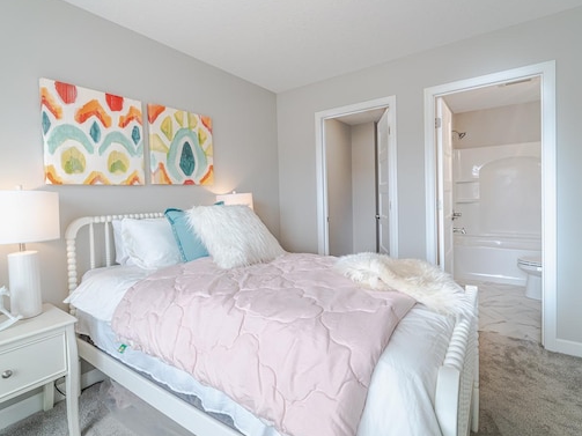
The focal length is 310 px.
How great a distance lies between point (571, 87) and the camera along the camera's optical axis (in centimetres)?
238

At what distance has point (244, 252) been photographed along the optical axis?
190cm

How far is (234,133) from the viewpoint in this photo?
3.13m

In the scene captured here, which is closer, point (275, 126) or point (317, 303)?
point (317, 303)

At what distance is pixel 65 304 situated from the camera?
6.17ft

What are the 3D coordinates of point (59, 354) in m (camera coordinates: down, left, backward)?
(0.65, 1.11, -1.41)

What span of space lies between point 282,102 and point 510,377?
329cm

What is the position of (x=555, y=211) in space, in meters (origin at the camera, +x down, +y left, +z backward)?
(-0.05, -1.97, -2.47)

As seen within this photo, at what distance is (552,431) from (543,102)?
7.20 ft

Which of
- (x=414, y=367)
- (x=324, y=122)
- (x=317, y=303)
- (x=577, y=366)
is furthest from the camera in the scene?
(x=324, y=122)

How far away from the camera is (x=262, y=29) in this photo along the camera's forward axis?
7.58 feet

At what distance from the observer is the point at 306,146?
360 centimetres

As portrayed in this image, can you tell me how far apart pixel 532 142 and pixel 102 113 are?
5.25 meters

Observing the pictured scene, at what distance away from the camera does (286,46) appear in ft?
8.52

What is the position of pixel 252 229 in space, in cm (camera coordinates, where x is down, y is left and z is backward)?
(8, 27, -210)

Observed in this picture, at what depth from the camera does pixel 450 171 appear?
3365 millimetres

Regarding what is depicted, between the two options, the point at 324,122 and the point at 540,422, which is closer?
the point at 540,422

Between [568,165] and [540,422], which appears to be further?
[568,165]

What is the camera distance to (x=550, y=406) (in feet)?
6.04

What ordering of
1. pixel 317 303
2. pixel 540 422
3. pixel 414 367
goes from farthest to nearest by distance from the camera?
pixel 540 422 → pixel 317 303 → pixel 414 367

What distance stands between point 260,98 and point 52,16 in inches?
81.1

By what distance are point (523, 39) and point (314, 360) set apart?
9.62 feet

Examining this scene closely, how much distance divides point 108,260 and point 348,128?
12.8ft
